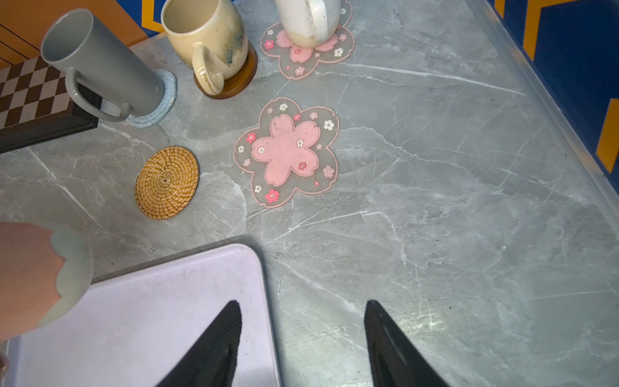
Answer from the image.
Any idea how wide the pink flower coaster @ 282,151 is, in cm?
Around 14.6cm.
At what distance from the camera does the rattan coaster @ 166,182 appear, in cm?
Around 32.6cm.
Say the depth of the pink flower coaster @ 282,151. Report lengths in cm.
Around 30.3cm.
